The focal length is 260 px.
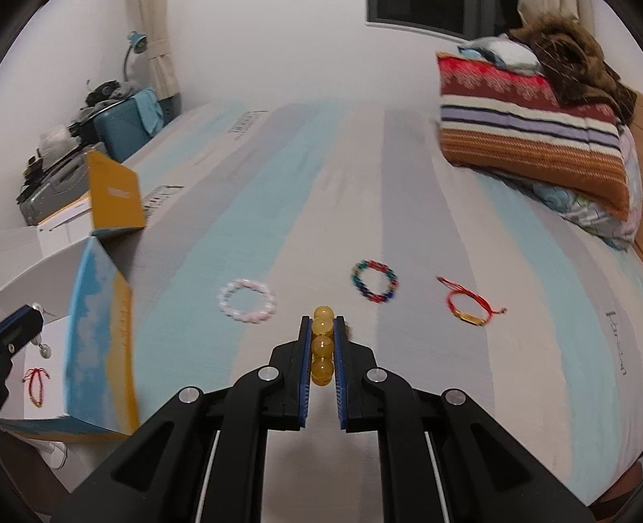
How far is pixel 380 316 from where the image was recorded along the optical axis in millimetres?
299

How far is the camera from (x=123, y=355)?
0.752 feet

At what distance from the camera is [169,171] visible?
635 millimetres

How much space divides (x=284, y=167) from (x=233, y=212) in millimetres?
212

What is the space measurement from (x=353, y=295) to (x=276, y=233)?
173mm

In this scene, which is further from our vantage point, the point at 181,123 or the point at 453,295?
the point at 181,123

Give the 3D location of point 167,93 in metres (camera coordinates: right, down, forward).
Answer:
(-0.771, -0.838, 0.894)

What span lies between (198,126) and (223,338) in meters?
0.97

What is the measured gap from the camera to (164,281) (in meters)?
0.33

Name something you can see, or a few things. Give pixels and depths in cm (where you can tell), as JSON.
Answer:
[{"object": "pink bead bracelet", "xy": [248, 301]}, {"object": "striped folded blanket", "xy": [525, 129], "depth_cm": 46.4}, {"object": "multicoloured glass-bead bracelet", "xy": [375, 280]}, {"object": "gold plate", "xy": [469, 305], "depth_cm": 30.1}]

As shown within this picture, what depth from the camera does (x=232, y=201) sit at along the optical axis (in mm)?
494

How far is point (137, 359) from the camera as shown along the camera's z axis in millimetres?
244

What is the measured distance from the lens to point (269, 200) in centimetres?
49.2

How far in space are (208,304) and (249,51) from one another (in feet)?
3.81

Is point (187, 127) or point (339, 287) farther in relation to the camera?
point (187, 127)

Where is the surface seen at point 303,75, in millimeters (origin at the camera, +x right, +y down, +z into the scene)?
(-84, -821, 908)

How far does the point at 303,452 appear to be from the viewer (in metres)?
0.19

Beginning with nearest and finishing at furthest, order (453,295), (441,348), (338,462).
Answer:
(338,462), (441,348), (453,295)
